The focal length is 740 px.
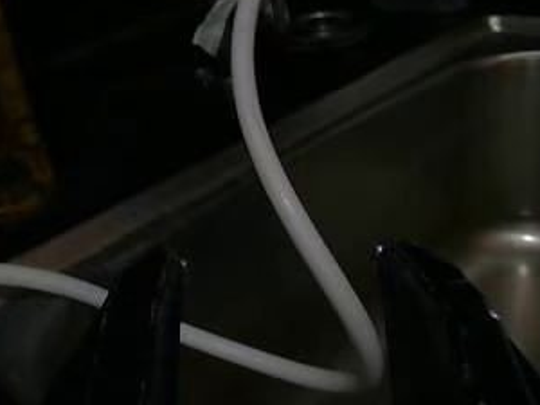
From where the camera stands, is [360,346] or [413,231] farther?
[413,231]

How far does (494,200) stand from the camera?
26.42 inches

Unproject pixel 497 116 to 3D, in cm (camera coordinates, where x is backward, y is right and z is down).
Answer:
(-64.2, 19.4, -7.6)

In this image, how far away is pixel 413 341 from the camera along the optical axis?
95 mm

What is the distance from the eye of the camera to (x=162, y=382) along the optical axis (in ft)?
0.263

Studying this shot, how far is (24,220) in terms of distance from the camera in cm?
42.2

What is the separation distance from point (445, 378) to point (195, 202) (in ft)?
1.273

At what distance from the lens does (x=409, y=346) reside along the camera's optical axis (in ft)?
0.315

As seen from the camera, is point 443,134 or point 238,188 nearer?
point 238,188

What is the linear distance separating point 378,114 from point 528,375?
1.610ft

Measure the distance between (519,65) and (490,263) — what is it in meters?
0.175

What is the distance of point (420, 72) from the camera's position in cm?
60.3

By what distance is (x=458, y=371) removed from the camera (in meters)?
0.081

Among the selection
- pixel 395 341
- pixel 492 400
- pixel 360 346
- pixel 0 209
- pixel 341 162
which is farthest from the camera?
pixel 341 162

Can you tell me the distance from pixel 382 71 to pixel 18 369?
36.3cm

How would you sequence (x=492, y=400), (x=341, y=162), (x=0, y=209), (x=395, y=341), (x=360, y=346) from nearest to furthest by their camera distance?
1. (x=492, y=400)
2. (x=395, y=341)
3. (x=360, y=346)
4. (x=0, y=209)
5. (x=341, y=162)

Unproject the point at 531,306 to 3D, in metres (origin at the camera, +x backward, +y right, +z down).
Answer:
(-0.655, 0.224, 0.088)

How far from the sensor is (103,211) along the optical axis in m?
0.439

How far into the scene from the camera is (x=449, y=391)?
0.271ft

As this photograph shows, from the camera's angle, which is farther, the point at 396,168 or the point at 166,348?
the point at 396,168

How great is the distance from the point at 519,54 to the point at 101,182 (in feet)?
1.236

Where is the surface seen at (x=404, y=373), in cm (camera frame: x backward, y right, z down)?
(-9.7, 1.7, 2.2)

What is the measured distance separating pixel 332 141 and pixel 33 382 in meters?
0.273
